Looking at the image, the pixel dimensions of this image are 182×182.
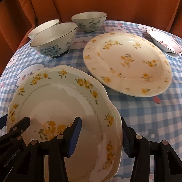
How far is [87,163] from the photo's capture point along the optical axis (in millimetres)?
95

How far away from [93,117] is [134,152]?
6.9cm

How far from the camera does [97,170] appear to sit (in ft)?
0.264

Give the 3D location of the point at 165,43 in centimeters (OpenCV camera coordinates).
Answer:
(29.4, -20.3, 24.0)

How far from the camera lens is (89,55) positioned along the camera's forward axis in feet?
0.554

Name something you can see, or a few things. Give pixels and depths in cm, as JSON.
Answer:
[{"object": "small red-patterned dish", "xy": [164, 41], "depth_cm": 24.9}, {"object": "round floral plate", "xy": [127, 63], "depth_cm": 18.7}]

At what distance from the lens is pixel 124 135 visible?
7.7 centimetres

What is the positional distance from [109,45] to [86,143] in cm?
21.9

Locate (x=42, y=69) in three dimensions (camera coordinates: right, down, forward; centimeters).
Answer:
(-8.4, -3.8, 13.9)

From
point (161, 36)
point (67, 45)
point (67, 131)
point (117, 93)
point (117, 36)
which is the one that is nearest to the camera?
point (67, 131)

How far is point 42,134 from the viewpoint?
0.409 feet

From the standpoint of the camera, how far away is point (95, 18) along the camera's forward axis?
208 millimetres

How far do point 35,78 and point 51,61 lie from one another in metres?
0.101

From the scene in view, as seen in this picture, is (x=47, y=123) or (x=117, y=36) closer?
(x=47, y=123)

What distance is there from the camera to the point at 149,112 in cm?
13.8

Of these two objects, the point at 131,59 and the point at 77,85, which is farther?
the point at 131,59

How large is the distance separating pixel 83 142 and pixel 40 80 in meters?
0.122

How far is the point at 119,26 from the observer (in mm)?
309
